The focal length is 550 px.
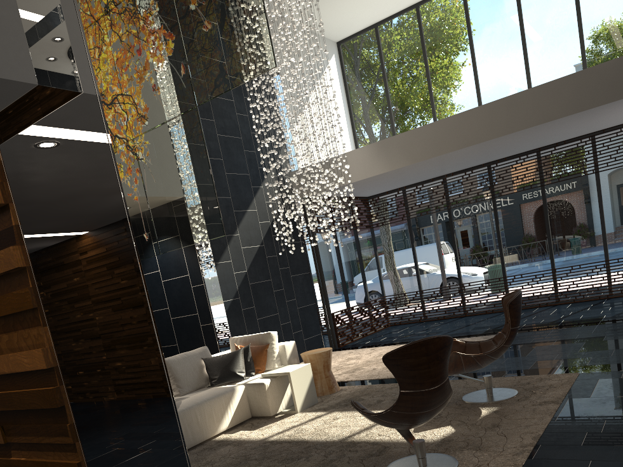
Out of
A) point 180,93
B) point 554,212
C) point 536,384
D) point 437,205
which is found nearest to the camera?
point 180,93

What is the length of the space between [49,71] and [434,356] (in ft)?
7.90

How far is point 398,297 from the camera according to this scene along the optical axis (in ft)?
38.8

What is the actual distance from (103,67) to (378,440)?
123 inches

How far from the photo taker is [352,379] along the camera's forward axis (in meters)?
6.84

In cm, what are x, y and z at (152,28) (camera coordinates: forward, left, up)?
(272, 71, 89)

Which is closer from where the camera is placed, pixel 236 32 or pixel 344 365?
pixel 236 32

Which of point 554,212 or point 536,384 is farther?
point 554,212

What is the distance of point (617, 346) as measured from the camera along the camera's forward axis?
5861 millimetres

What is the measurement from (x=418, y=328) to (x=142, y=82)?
8.66 m

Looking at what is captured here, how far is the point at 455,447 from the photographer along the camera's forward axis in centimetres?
369

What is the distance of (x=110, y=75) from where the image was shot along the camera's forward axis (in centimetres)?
290

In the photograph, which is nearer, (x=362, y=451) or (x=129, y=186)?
(x=129, y=186)

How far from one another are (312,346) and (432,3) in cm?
668

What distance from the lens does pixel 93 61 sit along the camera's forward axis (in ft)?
9.72

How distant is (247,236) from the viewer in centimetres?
870

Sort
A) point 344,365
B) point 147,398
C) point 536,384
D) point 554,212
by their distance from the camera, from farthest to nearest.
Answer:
point 554,212, point 344,365, point 536,384, point 147,398

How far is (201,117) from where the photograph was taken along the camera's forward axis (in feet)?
27.8

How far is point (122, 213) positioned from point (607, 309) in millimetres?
8734

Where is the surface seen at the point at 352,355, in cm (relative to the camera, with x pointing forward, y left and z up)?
(878, -68, -197)

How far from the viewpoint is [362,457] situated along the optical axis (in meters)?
3.82

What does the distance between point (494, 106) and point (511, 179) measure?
8.24ft

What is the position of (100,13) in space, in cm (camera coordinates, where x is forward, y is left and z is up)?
(290, 100, 101)
